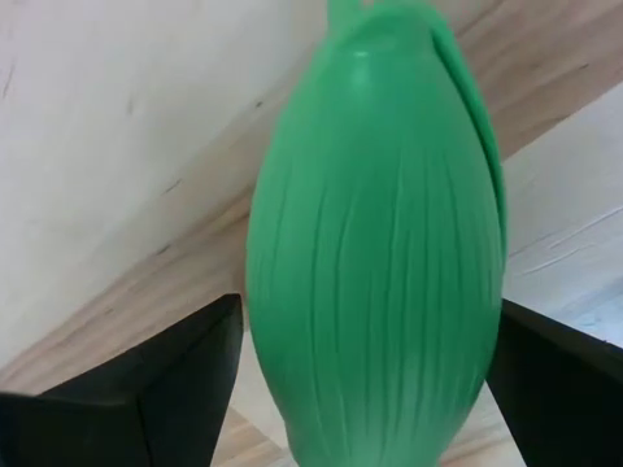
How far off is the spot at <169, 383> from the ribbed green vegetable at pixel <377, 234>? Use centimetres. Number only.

4.1

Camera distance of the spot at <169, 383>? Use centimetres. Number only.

6.6

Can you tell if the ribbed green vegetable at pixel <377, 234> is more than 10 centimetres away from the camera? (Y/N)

N

